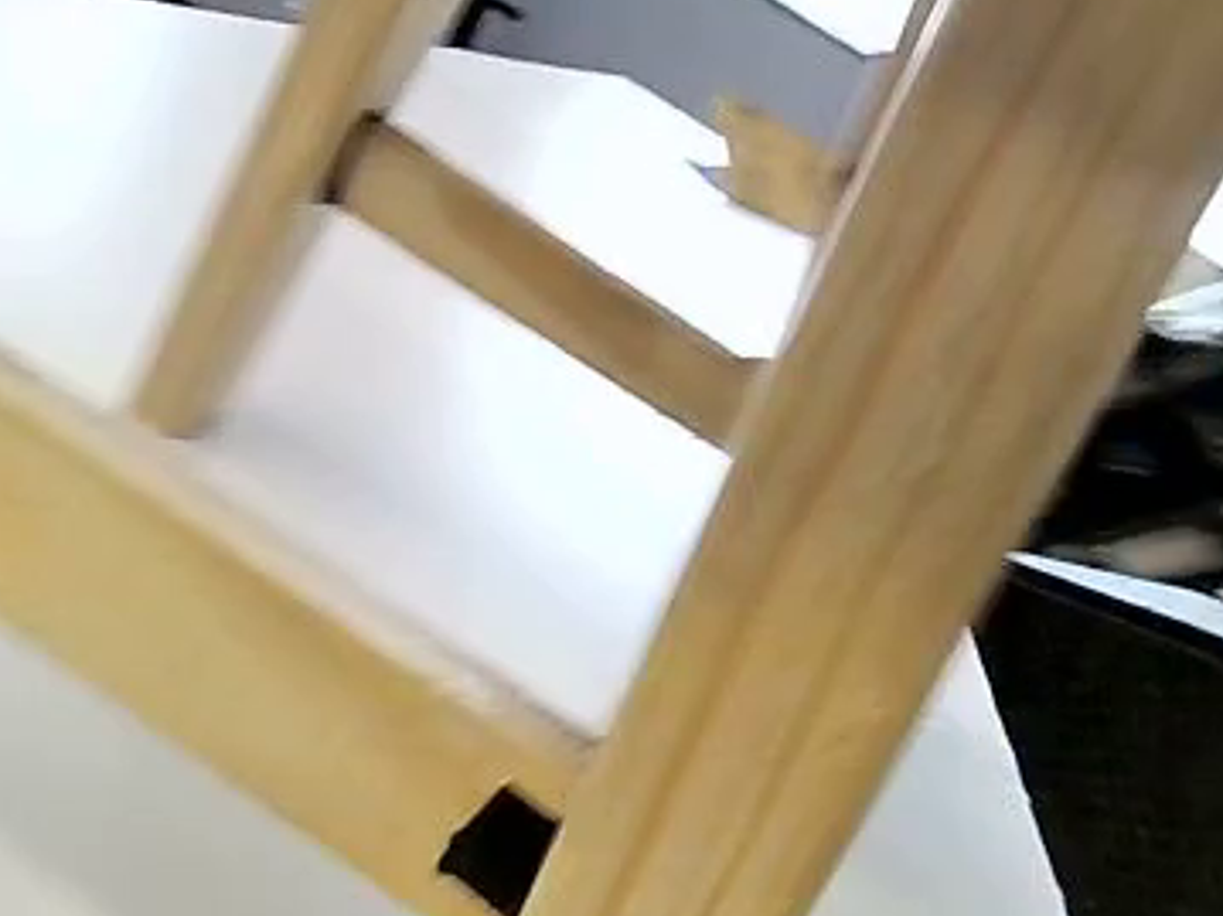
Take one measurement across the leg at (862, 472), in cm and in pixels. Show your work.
Real span ≈ 2.2 cm
Endpoints: (750, 408), (1004, 553)
Span in the image = √((1004 − 750)² + (553 − 408)²) = 292 px
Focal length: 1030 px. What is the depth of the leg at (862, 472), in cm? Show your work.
Depth = focal length × real span ÷ span in the image = 1030 × 2.2 ÷ 292 = 7.8 cm
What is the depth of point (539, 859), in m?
0.103
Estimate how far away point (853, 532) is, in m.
0.083
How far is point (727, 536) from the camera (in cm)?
8.6
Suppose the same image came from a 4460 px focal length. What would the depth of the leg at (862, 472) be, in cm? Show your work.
Depth = focal length × real span ÷ span in the image = 4460 × 2.2 ÷ 292 = 33.6 cm
